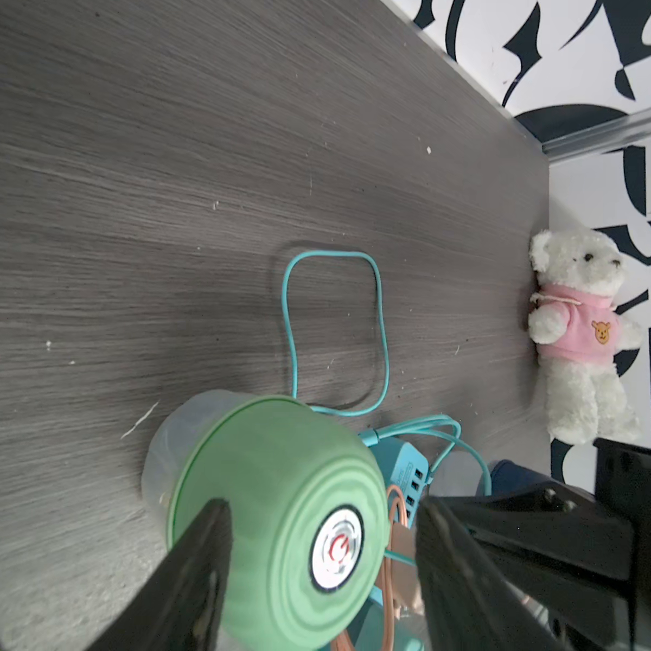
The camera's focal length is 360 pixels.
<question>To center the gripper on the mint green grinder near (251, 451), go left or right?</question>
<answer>Left.</answer>
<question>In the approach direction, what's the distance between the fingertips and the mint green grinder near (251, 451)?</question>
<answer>1.3 in.</answer>
